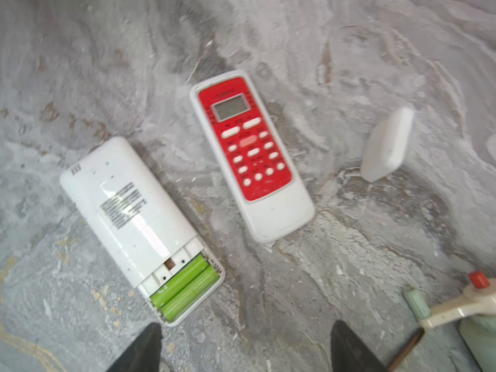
Prompt: To move the view from the white remote near (130, 210) over to the red remote near (249, 151), should the camera pan left or right?
Response: Right.

Prompt: If the red remote near (249, 151) stays put and the small rounded white plastic lid near (387, 143) is nudged sideways toward it, is the small rounded white plastic lid near (387, 143) nudged right or left?
Response: Left.

Prompt: If the white remote near (130, 210) and the small rounded white plastic lid near (387, 143) were accidentally swapped, on which side of the small rounded white plastic lid near (387, 143) would the white remote near (130, 210) then be, left or right?
Response: Right.

